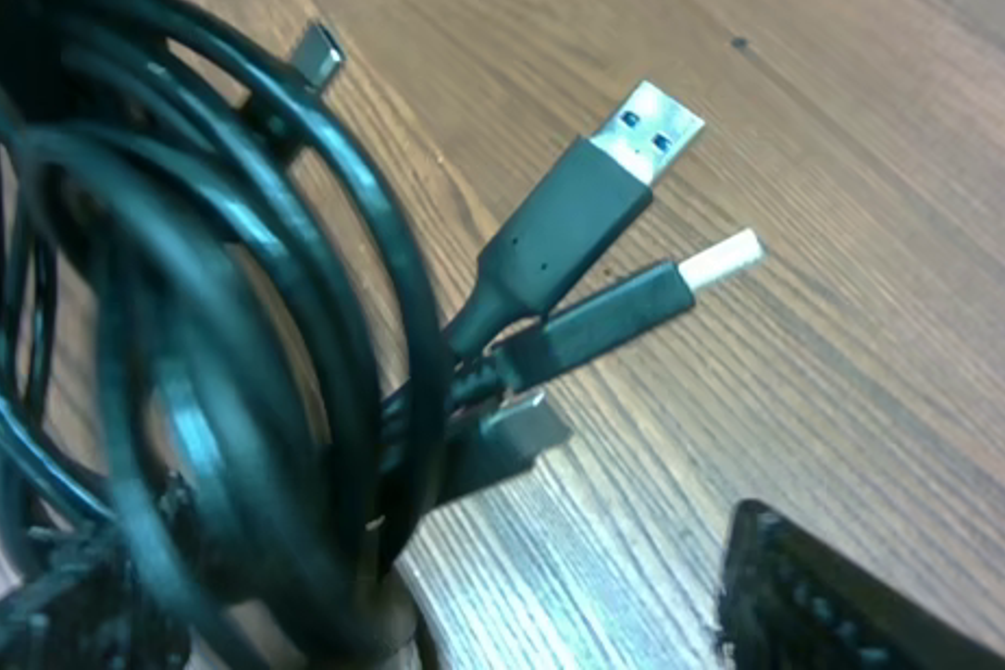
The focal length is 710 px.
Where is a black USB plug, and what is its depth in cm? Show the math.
Location: (592, 194)
Endpoints: (532, 194), (599, 256)
Apparent size = √((599 - 532)² + (256 - 194)²) = 91 px
True size ≈ 1.4 cm
Distance = focal length × true size / apparent size = 710 × 1.4 / 91 = 10.9 cm
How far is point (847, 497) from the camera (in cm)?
29.1
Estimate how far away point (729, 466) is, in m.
0.29
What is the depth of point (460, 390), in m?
0.10
